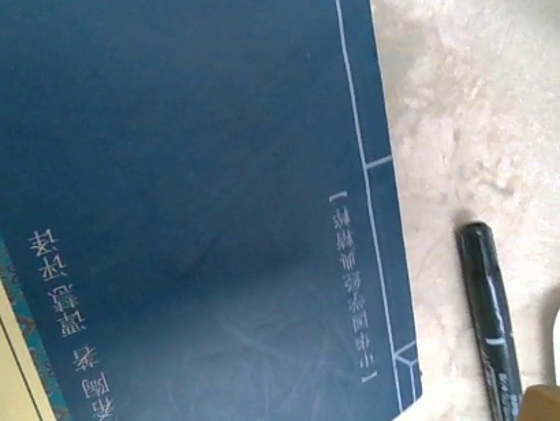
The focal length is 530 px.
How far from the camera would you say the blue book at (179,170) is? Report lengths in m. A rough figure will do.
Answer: 0.10 m
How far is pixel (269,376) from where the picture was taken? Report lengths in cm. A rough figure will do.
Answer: 12 cm
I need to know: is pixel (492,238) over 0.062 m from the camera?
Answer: yes
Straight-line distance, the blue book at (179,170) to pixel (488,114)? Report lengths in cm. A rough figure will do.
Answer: 9 cm
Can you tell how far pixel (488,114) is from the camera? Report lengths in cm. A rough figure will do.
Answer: 15 cm
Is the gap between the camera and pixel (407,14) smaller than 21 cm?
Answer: yes
